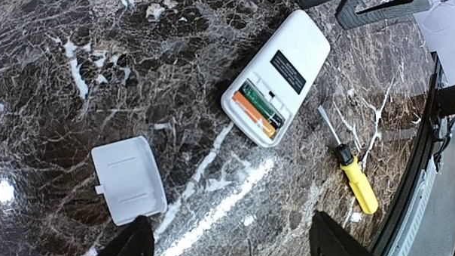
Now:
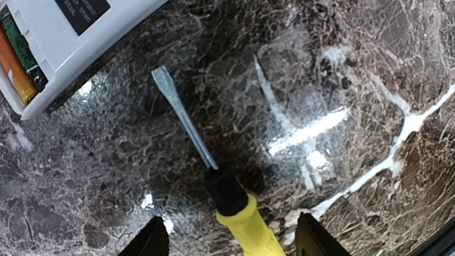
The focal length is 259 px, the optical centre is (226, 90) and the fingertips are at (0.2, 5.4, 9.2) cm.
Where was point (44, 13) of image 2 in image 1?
[280, 84]
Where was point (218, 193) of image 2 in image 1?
[345, 155]
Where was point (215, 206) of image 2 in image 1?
[339, 166]
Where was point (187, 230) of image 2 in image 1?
[330, 188]
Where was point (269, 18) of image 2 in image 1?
[332, 82]
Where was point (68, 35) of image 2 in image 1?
[294, 94]
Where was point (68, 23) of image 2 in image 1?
[292, 88]
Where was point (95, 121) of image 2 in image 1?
[291, 141]
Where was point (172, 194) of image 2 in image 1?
[323, 169]
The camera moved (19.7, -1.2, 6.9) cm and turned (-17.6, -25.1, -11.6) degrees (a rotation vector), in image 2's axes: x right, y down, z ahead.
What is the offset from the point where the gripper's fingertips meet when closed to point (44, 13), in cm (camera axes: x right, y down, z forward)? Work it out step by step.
In image 1: (280, 84)
Lens distortion: too large to triangulate
Depth ≈ 8.3 cm
Right of the camera ≈ -7.3 cm
Down from the camera ≈ -3.1 cm
Offset = (right, down, depth) - fingertips = (-7.3, -3.1, 8.3) - (0.2, 5.4, 9.2) = (-7.5, -8.5, -0.9) cm
Between the fingers? no
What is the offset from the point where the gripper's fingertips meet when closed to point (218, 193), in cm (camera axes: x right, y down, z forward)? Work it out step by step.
In image 1: (345, 155)
Lens distortion: too large to triangulate
Depth ≈ 10.0 cm
Right of the camera ≈ -0.3 cm
Down from the camera ≈ 4.2 cm
Offset = (right, down, depth) - fingertips = (-0.3, 4.2, 10.0) - (0.2, 5.4, 9.2) = (-0.5, -1.2, 0.8) cm
Between the fingers? maybe
